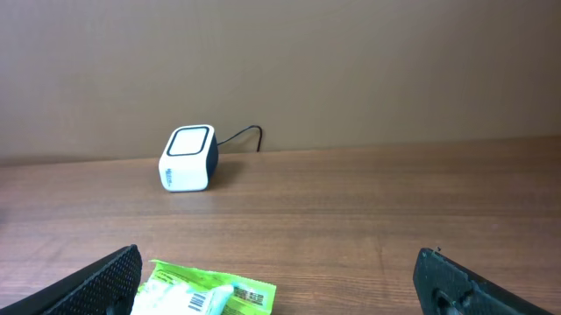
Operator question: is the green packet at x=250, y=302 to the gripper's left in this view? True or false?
true
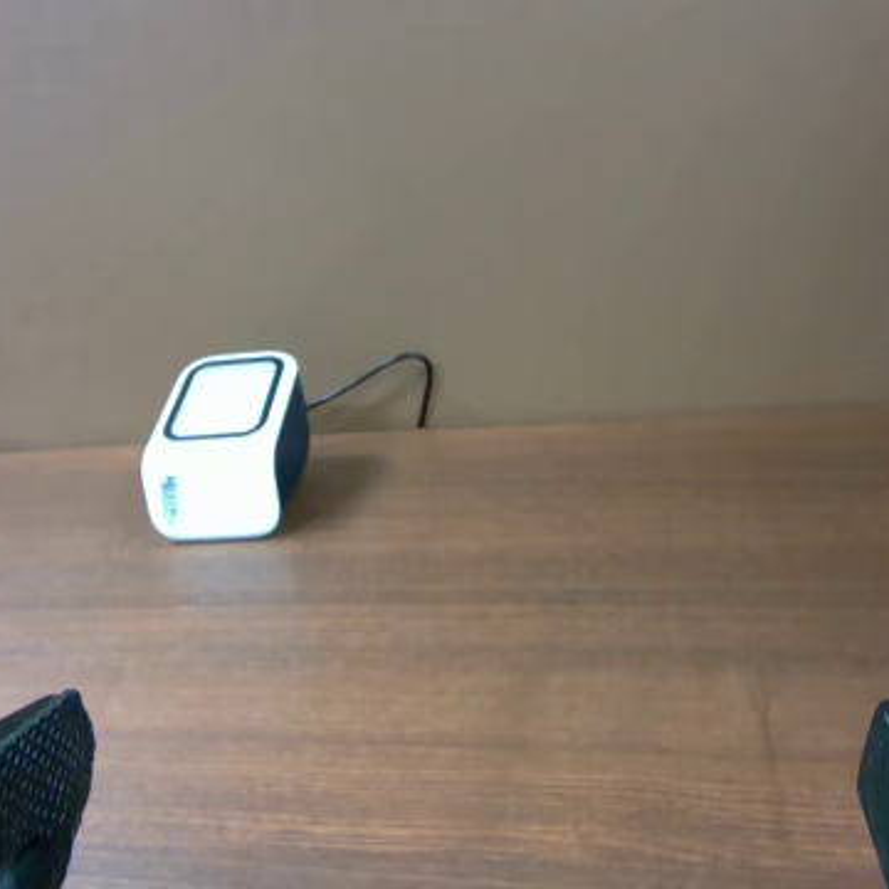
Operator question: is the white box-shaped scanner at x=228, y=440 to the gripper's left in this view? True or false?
true
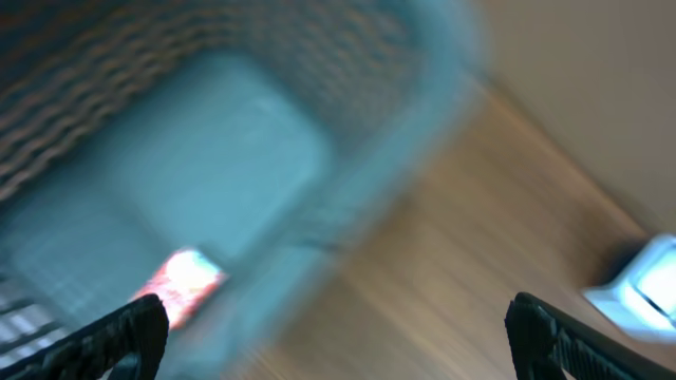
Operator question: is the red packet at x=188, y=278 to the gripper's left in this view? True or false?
true
